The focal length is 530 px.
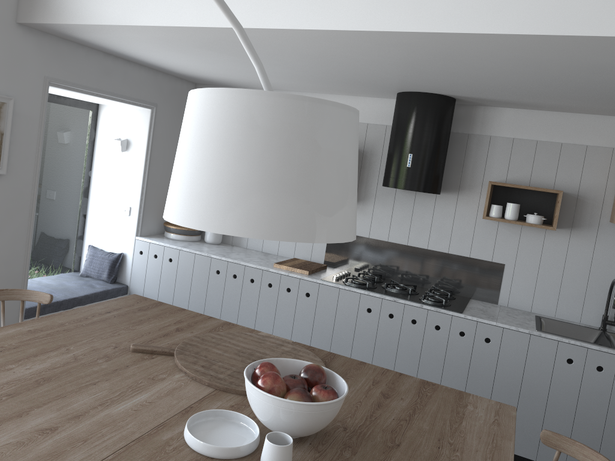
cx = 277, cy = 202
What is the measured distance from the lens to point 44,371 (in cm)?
177

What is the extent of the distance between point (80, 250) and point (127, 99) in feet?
4.94

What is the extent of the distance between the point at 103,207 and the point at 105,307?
229 cm

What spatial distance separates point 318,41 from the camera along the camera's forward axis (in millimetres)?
2584

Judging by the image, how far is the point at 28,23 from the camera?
3158 millimetres

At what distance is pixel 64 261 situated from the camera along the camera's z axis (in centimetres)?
461

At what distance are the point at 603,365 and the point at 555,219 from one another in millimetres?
914

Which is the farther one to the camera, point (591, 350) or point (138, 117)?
point (138, 117)

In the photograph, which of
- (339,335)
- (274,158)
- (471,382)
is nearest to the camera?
(274,158)

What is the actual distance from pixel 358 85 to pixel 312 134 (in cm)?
279

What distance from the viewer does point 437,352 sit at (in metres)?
3.44

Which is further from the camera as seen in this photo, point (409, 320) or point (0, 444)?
point (409, 320)

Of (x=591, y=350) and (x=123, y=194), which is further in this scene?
(x=123, y=194)

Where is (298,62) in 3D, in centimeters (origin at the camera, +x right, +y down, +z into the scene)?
(13, -84, 319)

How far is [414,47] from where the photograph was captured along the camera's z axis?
2.43 meters

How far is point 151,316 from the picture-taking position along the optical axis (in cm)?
249

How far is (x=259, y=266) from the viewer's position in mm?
3992

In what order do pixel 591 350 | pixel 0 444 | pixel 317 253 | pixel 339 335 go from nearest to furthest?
pixel 0 444
pixel 591 350
pixel 339 335
pixel 317 253

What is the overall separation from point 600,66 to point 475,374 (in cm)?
197

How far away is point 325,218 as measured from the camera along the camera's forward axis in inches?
42.3

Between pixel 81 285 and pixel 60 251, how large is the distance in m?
0.46

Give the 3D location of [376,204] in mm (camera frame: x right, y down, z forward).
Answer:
(783, 18, 4181)

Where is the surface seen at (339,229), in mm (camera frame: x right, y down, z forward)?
(129, 57, 1104)
